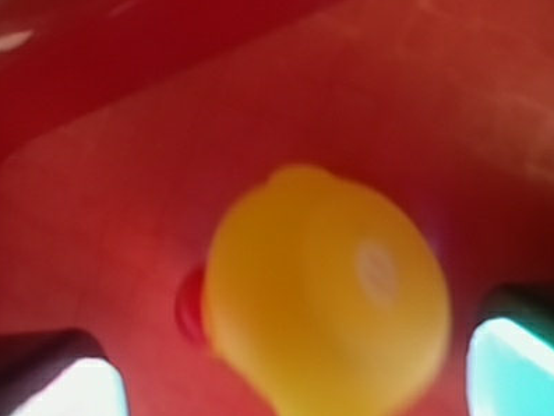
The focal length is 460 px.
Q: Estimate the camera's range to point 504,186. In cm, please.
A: 6.8
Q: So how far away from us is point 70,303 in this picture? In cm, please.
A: 8.4
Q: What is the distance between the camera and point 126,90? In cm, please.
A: 7.2
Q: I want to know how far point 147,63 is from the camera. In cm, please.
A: 6.9
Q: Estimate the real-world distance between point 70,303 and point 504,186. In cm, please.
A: 7.6
